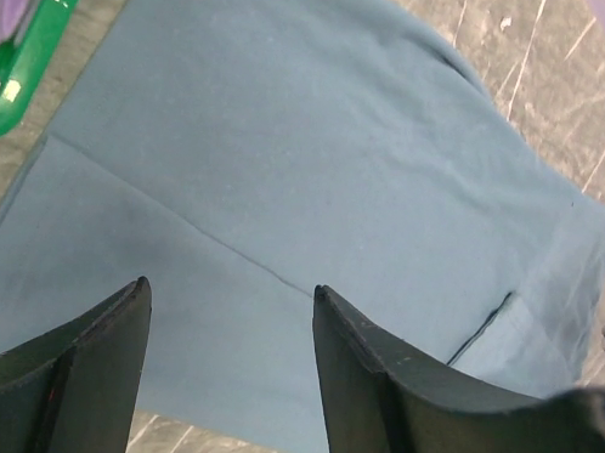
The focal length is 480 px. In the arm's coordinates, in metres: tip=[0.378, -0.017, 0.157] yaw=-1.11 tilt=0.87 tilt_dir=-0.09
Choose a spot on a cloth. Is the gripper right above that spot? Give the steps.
Cloth: pixel (269, 136)
Where the gripper would land: (107, 229)
Gap right in the picture ~ 0.105 m
Gap up in the picture ~ 0.055 m
Picture right, in the arm's axes = (cos(yaw), sin(yaw)) = (cos(-1.11), sin(-1.11)) = (0.445, -0.896)
Picture up, in the arm's axes = (-sin(yaw), cos(yaw)) = (0.896, 0.445)
Move = gap right * picture right + gap up * picture up = 0.105 * (0.445, -0.896) + 0.055 * (0.896, 0.445) = (0.096, -0.070) m
Goal = tip + move = (0.378, -0.017) + (0.096, -0.070) = (0.474, -0.087) m
Distance to move = sqrt(0.096**2 + (-0.070)**2) = 0.119 m
Lined up (within 0.02 m)? 0.119 >= 0.02, so no
